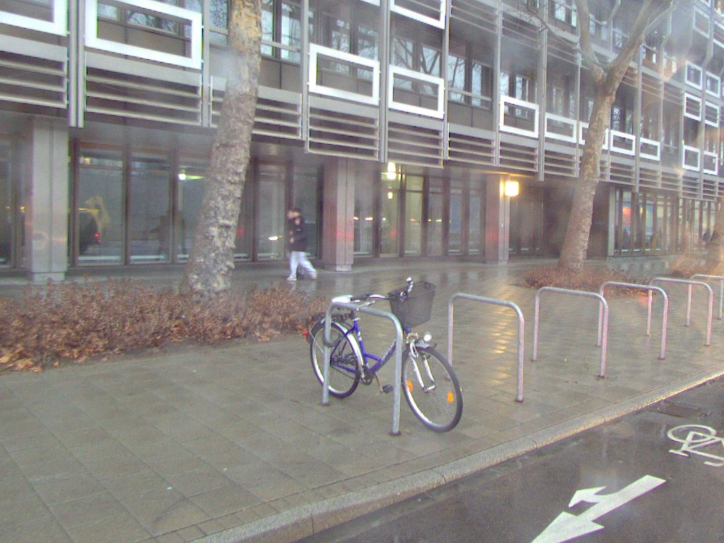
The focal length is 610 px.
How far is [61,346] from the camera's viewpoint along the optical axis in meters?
6.43

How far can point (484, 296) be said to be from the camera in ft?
40.6

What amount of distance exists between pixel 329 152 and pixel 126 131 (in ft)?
15.1

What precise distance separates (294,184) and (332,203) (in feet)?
21.9

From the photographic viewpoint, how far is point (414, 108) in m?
16.5

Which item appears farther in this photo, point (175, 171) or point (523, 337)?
point (175, 171)

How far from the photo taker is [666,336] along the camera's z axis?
875 cm

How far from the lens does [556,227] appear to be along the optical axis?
28.4 metres

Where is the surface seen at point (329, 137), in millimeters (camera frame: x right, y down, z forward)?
(-776, -3143, 14762)

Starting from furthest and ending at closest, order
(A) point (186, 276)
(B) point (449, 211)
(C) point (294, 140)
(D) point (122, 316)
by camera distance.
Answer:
(B) point (449, 211) → (C) point (294, 140) → (A) point (186, 276) → (D) point (122, 316)

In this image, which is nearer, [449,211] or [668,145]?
[449,211]

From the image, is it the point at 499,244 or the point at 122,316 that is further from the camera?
the point at 499,244

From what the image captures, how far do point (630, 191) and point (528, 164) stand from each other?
1149 centimetres

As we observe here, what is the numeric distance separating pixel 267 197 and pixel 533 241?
14.0m

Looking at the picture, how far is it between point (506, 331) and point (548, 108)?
46.7 feet

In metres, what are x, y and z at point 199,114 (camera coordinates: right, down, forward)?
(-3.30, -3.09, 12.50)

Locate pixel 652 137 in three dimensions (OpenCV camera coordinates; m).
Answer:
(12.80, -5.70, 26.20)

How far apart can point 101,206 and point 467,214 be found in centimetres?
1894

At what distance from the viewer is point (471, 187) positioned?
2468 cm

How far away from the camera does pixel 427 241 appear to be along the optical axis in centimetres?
2325

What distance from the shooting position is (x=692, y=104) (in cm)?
2893

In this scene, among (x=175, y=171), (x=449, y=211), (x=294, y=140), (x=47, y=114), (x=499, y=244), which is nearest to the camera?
(x=47, y=114)

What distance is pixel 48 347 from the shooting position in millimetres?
6294
